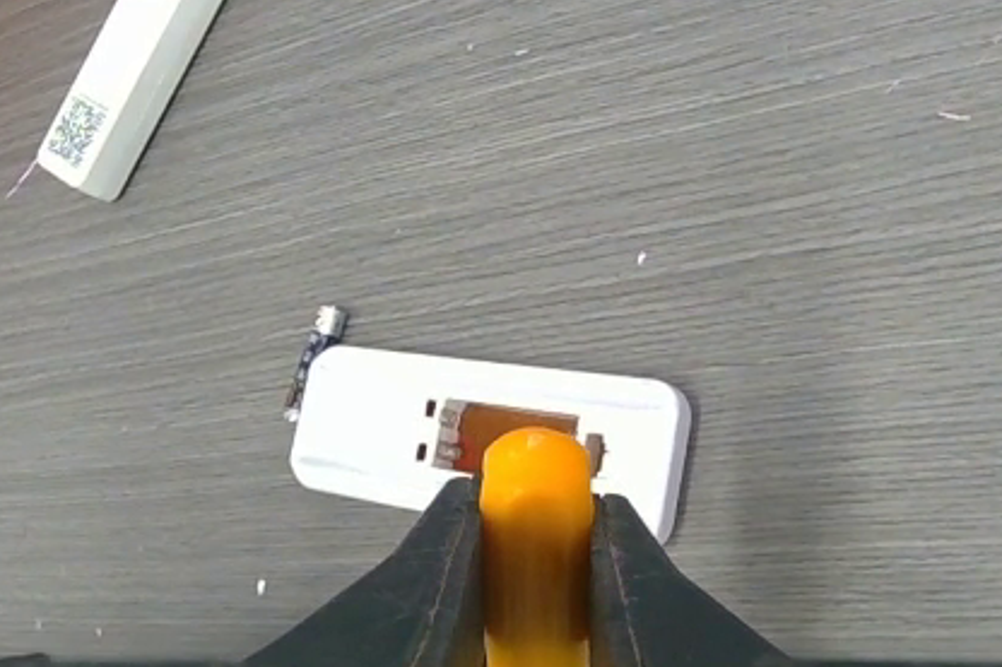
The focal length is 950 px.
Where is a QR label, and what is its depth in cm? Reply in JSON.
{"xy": [83, 116], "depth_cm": 38.4}
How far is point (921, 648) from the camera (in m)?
0.238
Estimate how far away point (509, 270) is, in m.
0.310
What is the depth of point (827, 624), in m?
0.248
